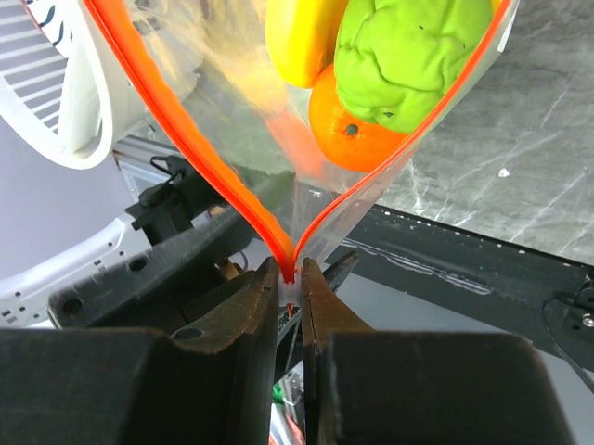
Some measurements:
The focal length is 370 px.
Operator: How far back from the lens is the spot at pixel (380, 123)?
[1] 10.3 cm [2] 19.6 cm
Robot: 2
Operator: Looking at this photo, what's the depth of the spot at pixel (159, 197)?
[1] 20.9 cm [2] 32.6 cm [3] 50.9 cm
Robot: 3
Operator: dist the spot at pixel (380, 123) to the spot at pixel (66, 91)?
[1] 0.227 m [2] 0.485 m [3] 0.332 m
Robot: 3
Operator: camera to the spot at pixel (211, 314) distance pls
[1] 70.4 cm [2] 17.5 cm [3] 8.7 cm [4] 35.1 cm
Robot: 3
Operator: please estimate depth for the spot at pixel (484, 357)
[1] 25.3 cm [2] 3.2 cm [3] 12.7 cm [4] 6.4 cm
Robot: 2
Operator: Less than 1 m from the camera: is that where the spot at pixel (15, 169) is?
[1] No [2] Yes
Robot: 2
